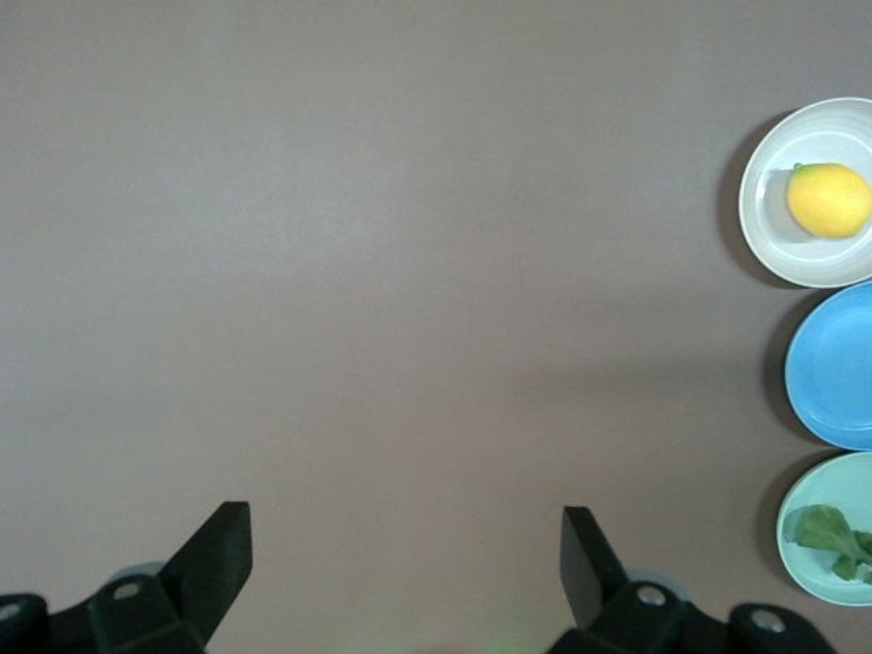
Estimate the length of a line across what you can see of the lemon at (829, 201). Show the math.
Real span ≈ 7.4 cm
Endpoints: (829, 164), (829, 237)
Apparent span = 237 - 164 = 73 px
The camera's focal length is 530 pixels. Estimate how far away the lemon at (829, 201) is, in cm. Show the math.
Distance = focal length * real span / apparent span = 530 * 7.4 / 73 = 53.7 cm
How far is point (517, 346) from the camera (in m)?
0.63
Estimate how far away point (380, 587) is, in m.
0.69
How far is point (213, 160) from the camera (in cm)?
60.9
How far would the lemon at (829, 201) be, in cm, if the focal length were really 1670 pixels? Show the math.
Distance = focal length * real span / apparent span = 1670 * 7.4 / 73 = 169.3 cm
